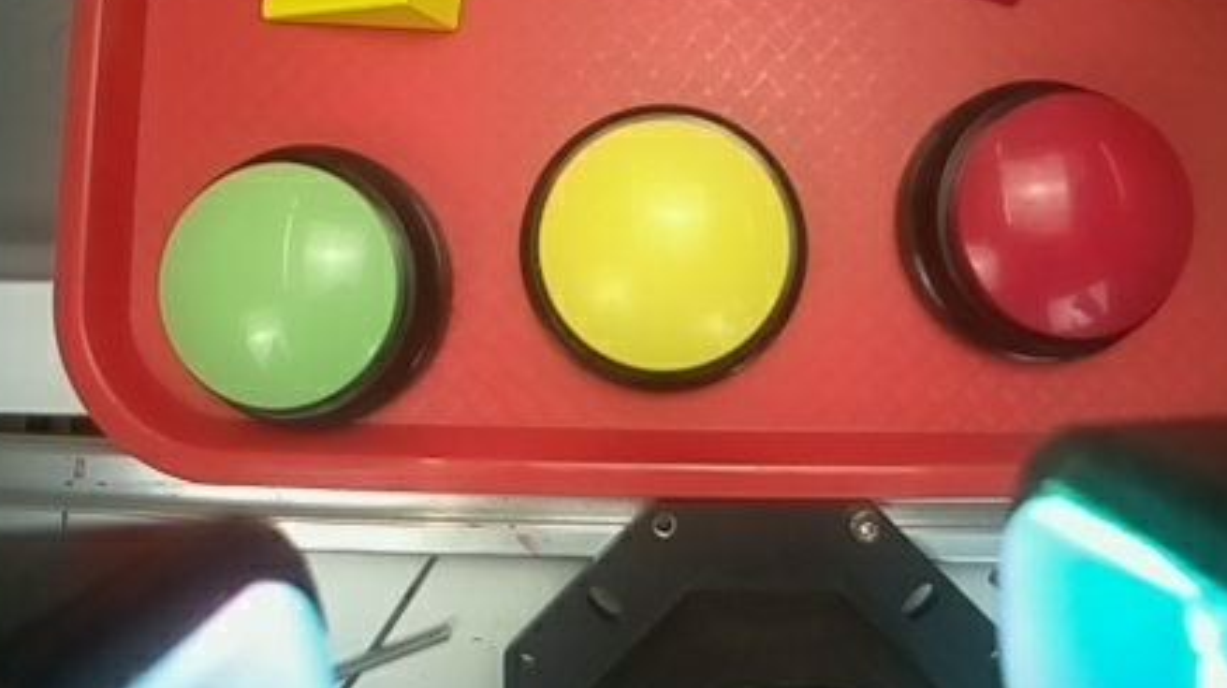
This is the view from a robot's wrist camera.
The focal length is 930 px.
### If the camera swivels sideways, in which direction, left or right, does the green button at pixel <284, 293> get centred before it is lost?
Left.

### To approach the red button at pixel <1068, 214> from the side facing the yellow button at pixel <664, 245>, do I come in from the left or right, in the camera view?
Left.

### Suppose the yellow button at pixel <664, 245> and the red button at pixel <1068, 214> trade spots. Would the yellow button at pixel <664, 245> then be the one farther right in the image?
Yes.

